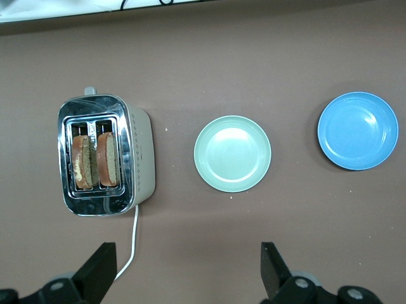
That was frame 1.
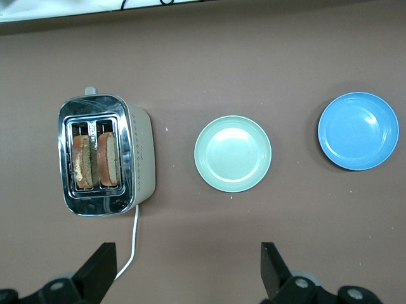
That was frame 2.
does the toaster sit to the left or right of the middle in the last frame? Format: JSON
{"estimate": "left"}

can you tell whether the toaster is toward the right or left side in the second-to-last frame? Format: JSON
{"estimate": "left"}

